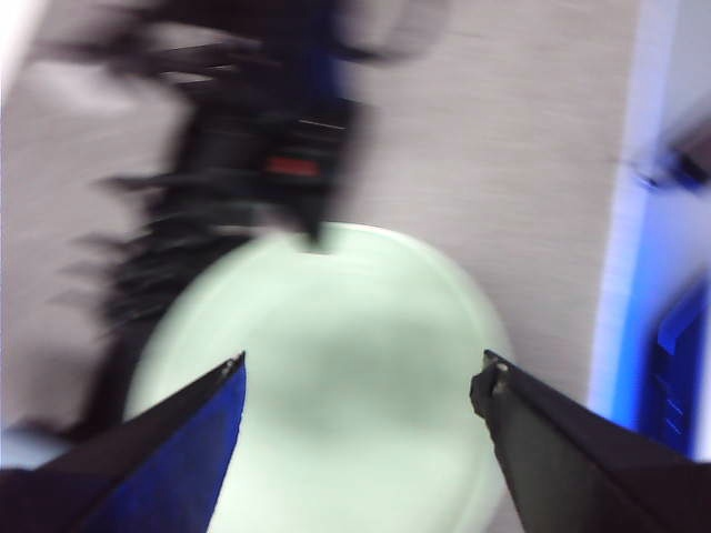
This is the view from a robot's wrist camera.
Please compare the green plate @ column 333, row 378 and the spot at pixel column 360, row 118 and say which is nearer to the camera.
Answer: The green plate @ column 333, row 378 is closest.
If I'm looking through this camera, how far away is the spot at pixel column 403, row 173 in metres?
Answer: Somewhere near 0.375 metres.
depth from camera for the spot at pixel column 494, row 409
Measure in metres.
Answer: Close to 0.121 metres.
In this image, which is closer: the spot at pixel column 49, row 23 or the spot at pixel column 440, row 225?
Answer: The spot at pixel column 440, row 225, it seems.
